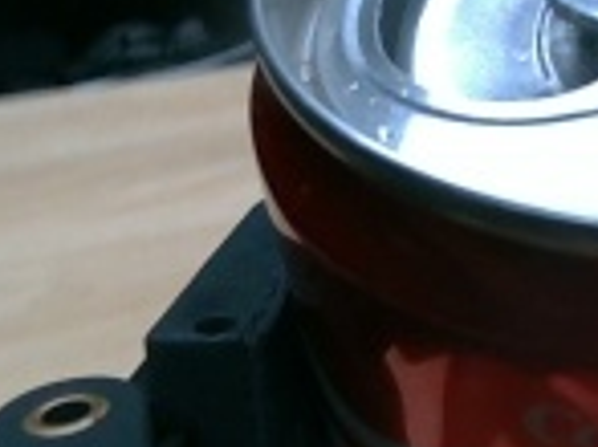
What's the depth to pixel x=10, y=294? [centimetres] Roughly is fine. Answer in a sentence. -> From the lens, pixel x=10, y=294 is about 35 cm away.
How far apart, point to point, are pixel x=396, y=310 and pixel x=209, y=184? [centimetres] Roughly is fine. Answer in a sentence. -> The vector from pixel x=396, y=310 to pixel x=209, y=184 has a length of 34 cm.
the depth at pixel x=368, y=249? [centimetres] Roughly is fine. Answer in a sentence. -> Pixel x=368, y=249 has a depth from the camera of 6 cm.
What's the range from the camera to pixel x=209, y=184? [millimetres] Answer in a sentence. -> Pixel x=209, y=184 has a depth from the camera of 402 mm.
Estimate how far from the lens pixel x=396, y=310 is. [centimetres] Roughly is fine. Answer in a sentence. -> Pixel x=396, y=310 appears at a camera distance of 6 cm.
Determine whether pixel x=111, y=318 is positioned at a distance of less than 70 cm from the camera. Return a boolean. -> true
